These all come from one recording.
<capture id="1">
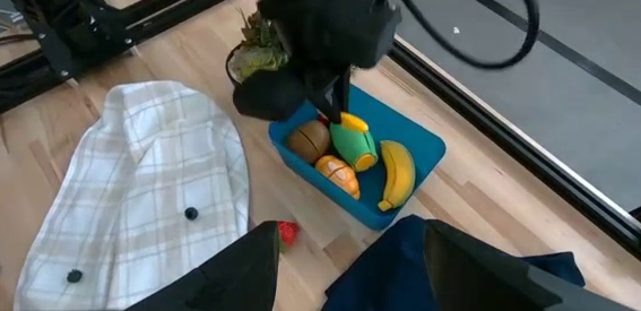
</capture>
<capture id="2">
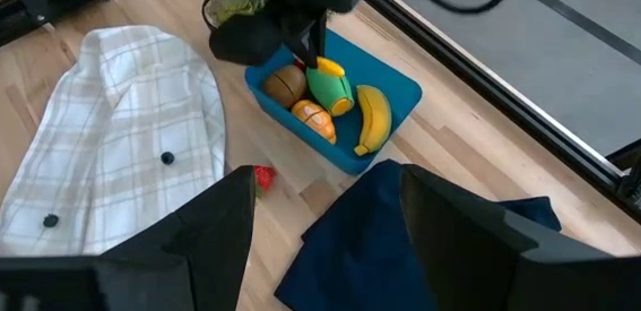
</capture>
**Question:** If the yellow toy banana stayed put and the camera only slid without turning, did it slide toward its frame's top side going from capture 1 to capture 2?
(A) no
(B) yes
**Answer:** A

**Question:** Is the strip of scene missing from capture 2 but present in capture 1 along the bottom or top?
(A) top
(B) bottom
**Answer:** A

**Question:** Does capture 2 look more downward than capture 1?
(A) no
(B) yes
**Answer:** B

